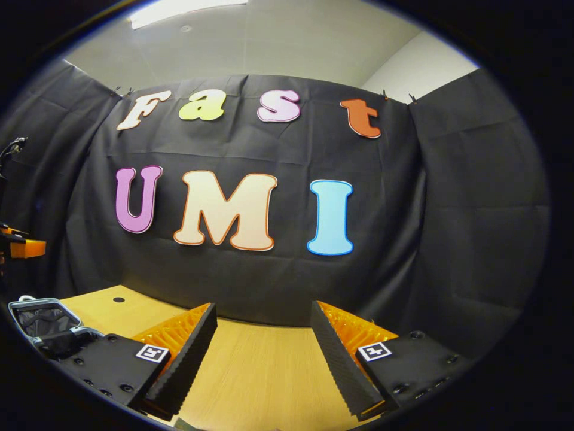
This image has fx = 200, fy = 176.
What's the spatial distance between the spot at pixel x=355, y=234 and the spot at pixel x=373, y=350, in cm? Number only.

67.7

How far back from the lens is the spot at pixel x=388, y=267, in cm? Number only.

72.5

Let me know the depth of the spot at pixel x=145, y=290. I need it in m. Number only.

0.608

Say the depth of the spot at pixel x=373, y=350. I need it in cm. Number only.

6.6

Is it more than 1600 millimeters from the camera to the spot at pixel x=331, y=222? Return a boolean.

False

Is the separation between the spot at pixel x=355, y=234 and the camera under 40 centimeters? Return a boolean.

False

